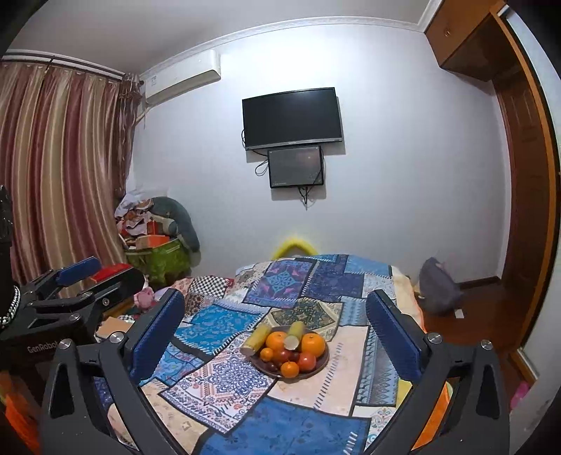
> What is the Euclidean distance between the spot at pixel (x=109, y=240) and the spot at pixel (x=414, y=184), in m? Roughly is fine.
The spot at pixel (x=414, y=184) lies at a distance from the spot at pixel (x=109, y=240) of about 2.50 m.
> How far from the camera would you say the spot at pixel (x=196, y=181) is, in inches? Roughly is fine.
Looking through the camera, the spot at pixel (x=196, y=181) is about 70 in away.
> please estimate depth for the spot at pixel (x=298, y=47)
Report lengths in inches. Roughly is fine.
The camera is separated from the spot at pixel (x=298, y=47) by 52 in.
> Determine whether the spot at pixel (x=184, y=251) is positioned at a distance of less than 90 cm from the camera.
No
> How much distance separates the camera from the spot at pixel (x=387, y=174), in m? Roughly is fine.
The camera sees the spot at pixel (x=387, y=174) at a depth of 1.41 m.
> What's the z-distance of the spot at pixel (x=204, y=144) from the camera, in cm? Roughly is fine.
In camera coordinates, the spot at pixel (x=204, y=144) has a depth of 170 cm.
